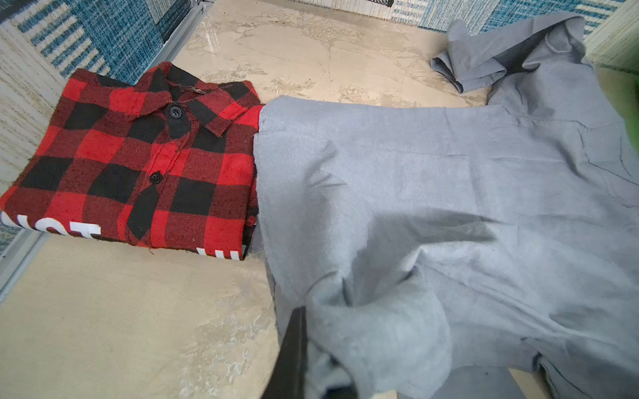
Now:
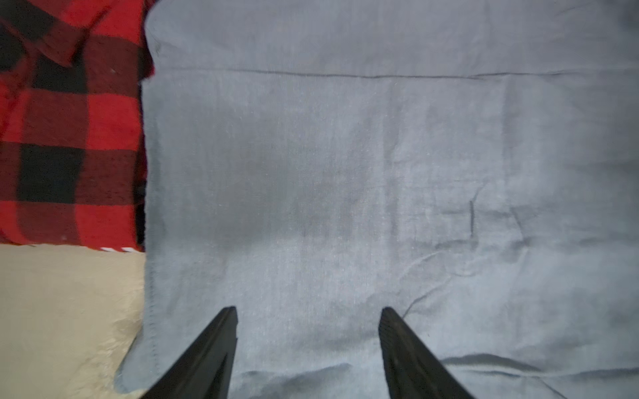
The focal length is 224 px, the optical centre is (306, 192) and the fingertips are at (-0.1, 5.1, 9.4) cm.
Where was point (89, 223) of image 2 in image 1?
[213, 230]
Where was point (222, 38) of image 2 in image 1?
[300, 118]
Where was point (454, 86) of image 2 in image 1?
[436, 159]
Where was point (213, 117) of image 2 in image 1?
[295, 155]
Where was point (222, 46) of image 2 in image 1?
[300, 121]
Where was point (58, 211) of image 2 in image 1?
[195, 220]
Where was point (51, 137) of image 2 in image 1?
[198, 175]
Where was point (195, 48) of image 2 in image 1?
[285, 121]
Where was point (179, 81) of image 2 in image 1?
[275, 136]
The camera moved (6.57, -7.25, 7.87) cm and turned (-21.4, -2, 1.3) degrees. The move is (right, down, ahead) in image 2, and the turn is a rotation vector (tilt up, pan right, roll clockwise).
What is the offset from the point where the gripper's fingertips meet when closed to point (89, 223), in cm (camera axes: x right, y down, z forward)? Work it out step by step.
Same point in image 1: (213, 230)
Lens distortion: small
Without the rotation = (213, 230) rotated by (21.4, 2, -1.3) degrees = (222, 147)
Shift in x = 222 - 89 = 133 px
Pixels from centre = 222 - 306 = -84 px
Depth = (focal length × move right - pixels from centre × move ahead) / shift = (224 × 6.57 - (-84) × 7.87) / 133 = (1471.68 - (-661.08)) / 133 = 2132.76 / 133 = 16.0 cm
Right of the camera = (x - centre x) × depth / focal length = (89 - 306) × 16.0 / 224 = -15.5 cm
Down from the camera = (y - centre y) × depth / focal length = (223 - 192) × 16.0 / 224 = 2.2 cm
Offset = (right, down, depth) - fingertips = (-15.5, 2.2, 16.0) - (-0.1, 5.1, 9.4) = (-15.4, -2.9, 6.6) cm
Is that point where the fingertips would close? no
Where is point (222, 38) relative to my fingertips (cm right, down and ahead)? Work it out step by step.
Same point in image 1: (300, 118)
Lens distortion: small
Without the rotation = (300, 118) rotated by (21.4, 2, -1.3) degrees = (304, 6)
Shift in x = 304 - 222 = 82 px
Pixels from centre = 304 - 306 = -2 px
Depth = (focal length × move right - pixels from centre × move ahead) / shift = (224 × 6.57 - (-2) × 7.87) / 82 = (1471.68 - (-15.74)) / 82 = 1487.42 / 82 = 18.1 cm
Right of the camera ≈ -6.8 cm
Down from the camera ≈ -11.6 cm
Offset = (right, down, depth) - fingertips = (-6.8, -11.6, 18.1) - (-0.1, 5.1, 9.4) = (-6.7, -16.7, 8.7) cm
Is that point where the fingertips would close? no
